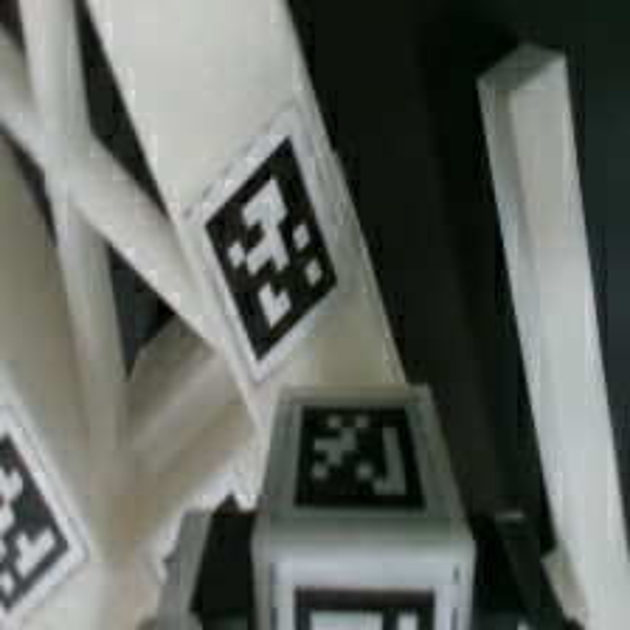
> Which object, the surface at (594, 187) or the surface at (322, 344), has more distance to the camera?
the surface at (594, 187)
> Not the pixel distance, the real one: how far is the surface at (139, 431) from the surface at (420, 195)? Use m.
0.126 m
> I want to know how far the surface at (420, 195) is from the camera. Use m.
0.189 m
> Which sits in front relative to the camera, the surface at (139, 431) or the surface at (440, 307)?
the surface at (139, 431)
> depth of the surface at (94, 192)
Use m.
0.097 m
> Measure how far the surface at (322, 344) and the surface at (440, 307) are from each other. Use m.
0.117 m
